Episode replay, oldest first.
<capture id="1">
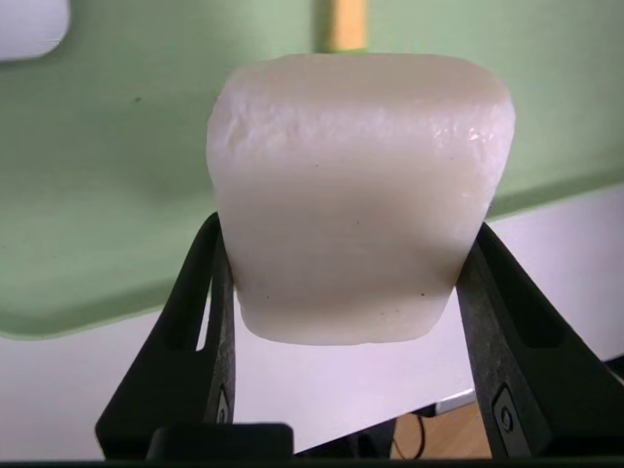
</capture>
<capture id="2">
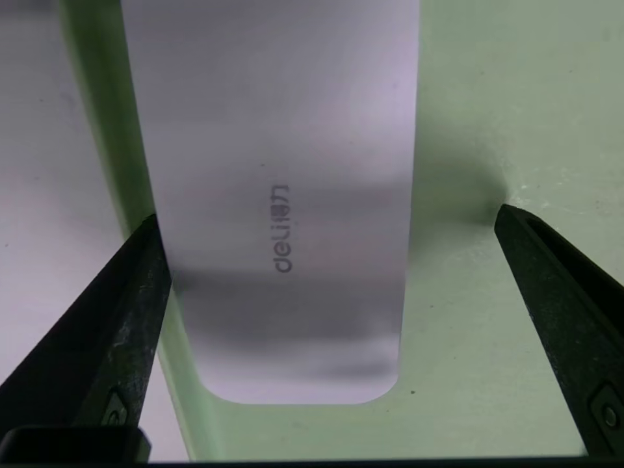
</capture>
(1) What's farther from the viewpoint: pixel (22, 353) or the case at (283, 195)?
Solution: pixel (22, 353)
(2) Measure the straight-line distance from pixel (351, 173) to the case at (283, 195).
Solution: 1.6 cm
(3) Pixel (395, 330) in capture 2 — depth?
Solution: 11.4 cm
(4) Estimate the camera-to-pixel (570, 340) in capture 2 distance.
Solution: 8.8 cm
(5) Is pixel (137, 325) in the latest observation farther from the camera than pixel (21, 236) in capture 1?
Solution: no
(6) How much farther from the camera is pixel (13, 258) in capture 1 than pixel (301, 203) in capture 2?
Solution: 7.1 cm
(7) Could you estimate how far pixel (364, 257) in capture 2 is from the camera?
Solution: 10.3 cm
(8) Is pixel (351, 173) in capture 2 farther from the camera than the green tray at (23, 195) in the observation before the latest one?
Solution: no
